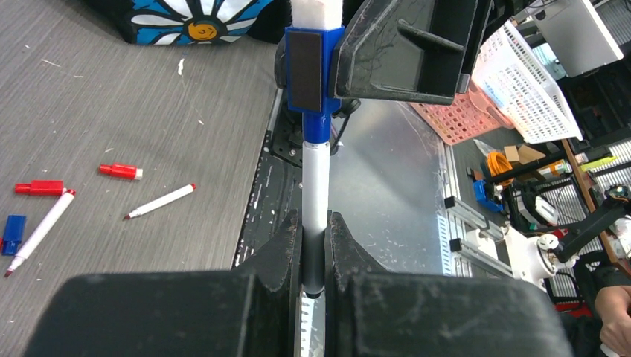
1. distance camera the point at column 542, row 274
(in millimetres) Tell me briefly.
Depth: 840 mm.
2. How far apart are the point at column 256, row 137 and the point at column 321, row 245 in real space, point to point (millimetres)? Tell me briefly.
I get 399 mm.
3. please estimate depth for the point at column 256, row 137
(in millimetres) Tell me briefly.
Depth: 499 mm.
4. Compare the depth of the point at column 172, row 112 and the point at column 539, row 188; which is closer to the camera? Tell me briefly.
Going with the point at column 172, row 112.
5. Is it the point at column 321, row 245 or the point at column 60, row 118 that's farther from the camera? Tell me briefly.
My answer is the point at column 60, row 118.
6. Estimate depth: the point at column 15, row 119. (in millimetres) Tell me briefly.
311 mm, roughly.
